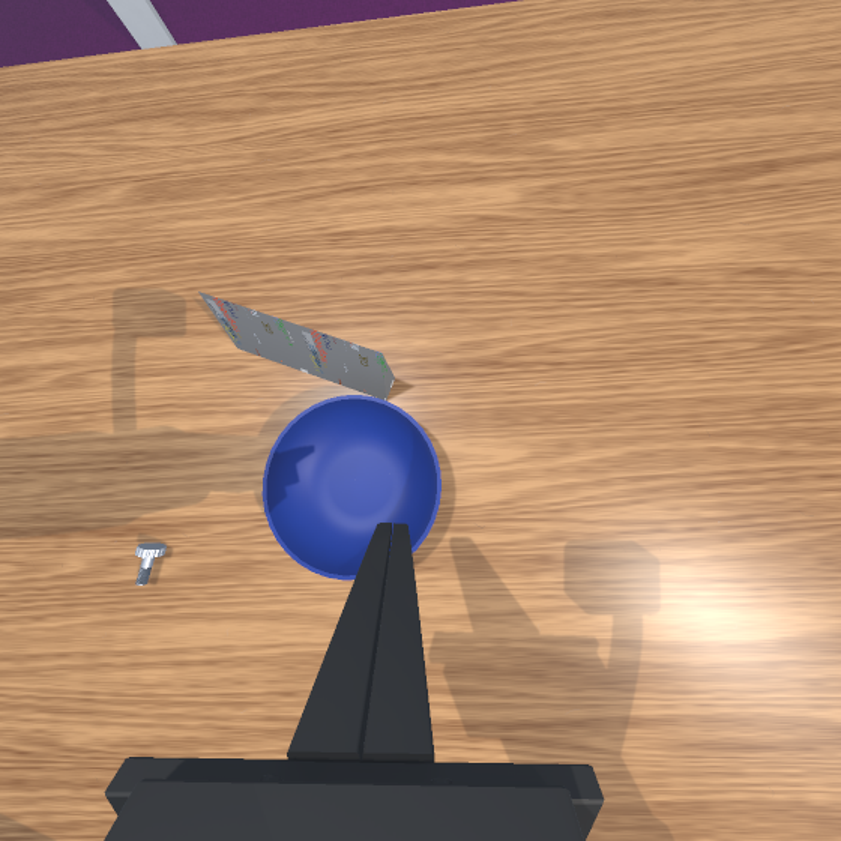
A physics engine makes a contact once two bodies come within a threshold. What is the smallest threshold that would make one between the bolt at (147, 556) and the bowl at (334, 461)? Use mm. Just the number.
105

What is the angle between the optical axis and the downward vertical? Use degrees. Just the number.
9

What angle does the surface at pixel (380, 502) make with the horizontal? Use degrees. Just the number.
0

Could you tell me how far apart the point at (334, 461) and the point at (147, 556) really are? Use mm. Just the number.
160

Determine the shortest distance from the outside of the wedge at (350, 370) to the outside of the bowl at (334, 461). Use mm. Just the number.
16

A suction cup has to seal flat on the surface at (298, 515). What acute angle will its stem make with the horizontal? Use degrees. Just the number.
44

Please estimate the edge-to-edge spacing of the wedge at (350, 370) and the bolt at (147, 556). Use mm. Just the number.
176

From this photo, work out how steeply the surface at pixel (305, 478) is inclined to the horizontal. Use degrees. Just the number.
34

